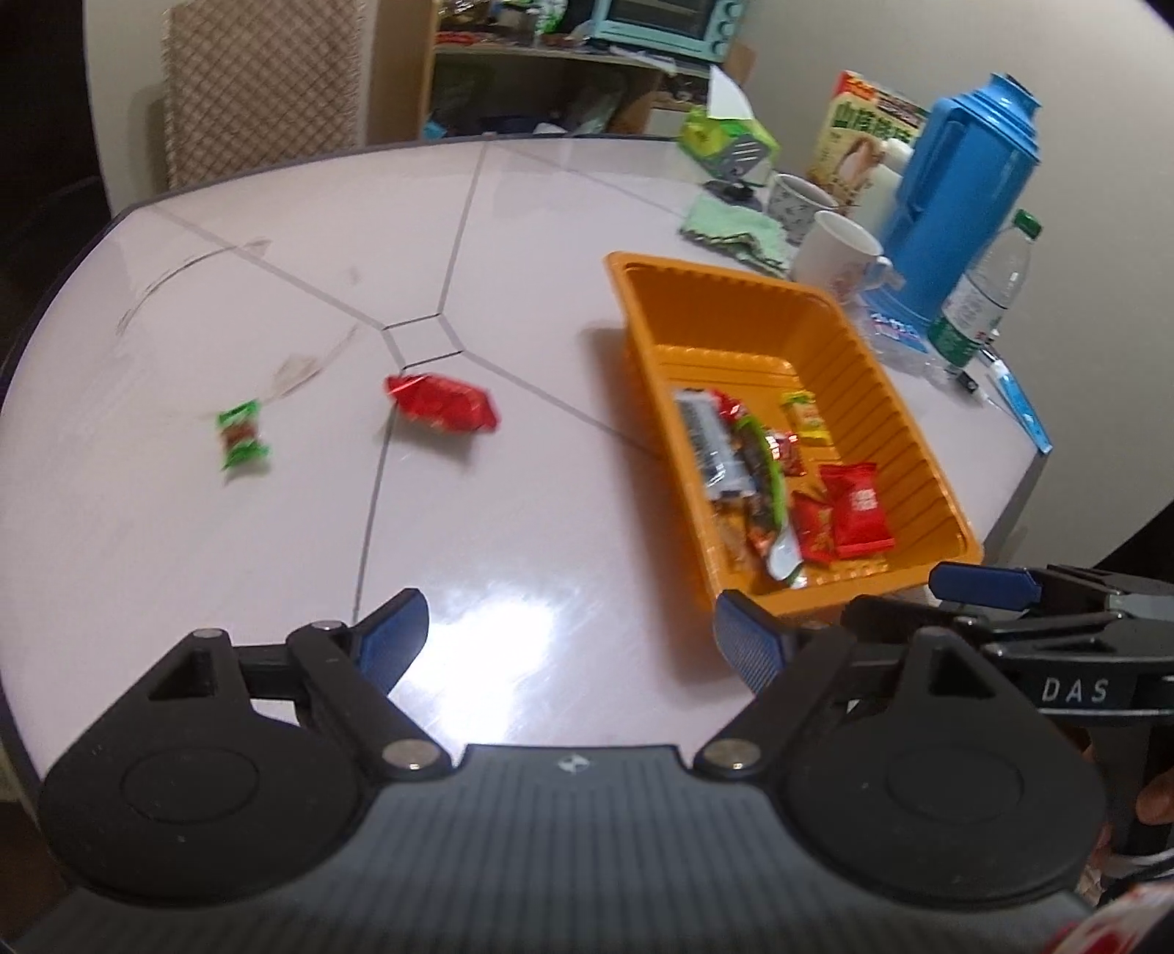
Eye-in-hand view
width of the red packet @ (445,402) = 3.1 cm.
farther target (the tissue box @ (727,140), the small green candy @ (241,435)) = The tissue box.
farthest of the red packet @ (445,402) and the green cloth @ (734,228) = The green cloth.
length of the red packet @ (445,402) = 7.0 cm.
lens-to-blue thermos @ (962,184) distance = 42.9 cm.
